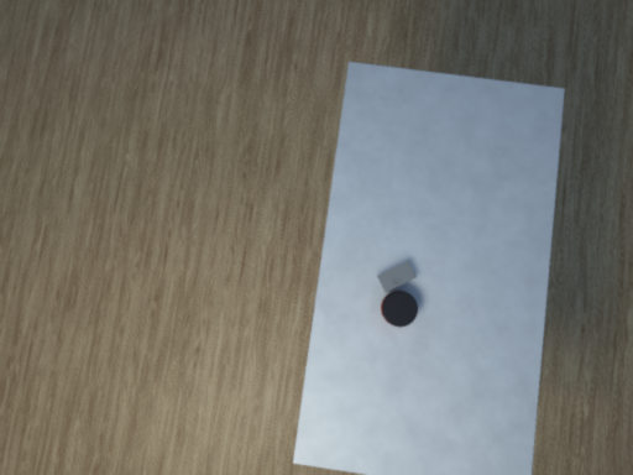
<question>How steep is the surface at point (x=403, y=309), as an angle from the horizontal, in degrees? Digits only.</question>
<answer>0</answer>
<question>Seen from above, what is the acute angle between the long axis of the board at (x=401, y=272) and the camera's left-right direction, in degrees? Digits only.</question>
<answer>27</answer>
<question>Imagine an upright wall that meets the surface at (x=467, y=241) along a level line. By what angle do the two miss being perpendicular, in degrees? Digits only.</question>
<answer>0</answer>
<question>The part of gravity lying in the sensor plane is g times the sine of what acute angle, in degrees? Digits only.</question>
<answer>7</answer>
